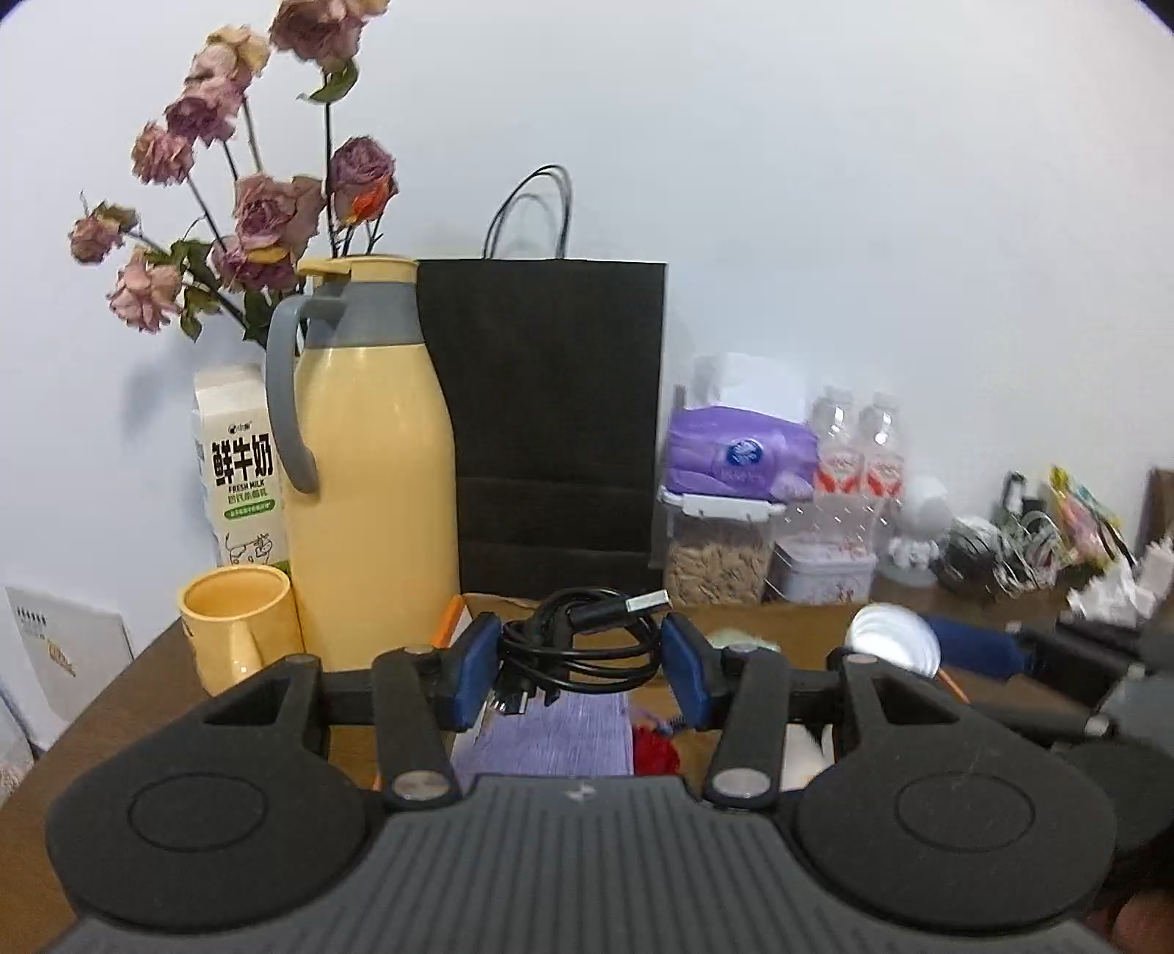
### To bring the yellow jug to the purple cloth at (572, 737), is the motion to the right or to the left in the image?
right

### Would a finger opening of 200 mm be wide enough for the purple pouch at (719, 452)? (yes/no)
yes

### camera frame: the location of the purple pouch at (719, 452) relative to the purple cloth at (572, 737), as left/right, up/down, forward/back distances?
right 125 mm, up 168 mm, forward 194 mm

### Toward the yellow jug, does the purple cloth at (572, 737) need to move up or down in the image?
up

